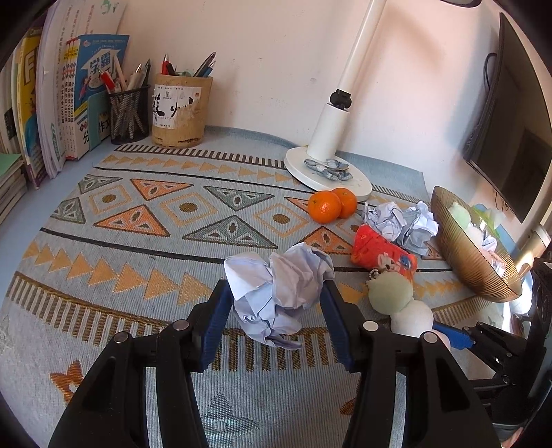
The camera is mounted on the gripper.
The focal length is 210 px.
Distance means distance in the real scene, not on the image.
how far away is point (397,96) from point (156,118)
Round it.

47 centimeters

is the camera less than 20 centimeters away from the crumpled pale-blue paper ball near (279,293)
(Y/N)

Y

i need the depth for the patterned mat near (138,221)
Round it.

18 centimeters

